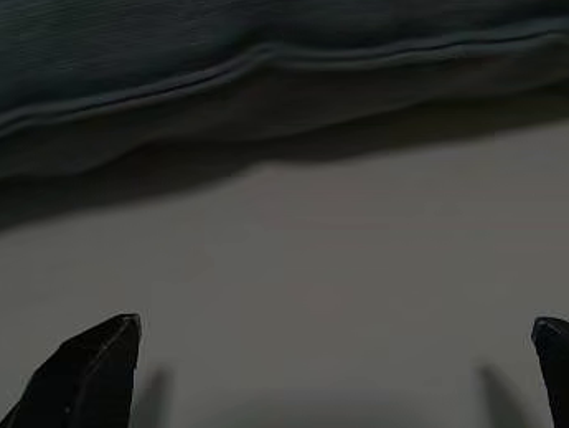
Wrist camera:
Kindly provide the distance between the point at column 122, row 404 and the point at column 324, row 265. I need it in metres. 0.080 m
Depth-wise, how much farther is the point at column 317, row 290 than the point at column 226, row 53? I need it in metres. I'd say 0.025 m.
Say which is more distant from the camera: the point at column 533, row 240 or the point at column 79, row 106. The point at column 533, row 240 is farther.
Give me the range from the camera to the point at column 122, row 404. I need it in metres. The camera is 0.099 m from the point at column 122, row 404.
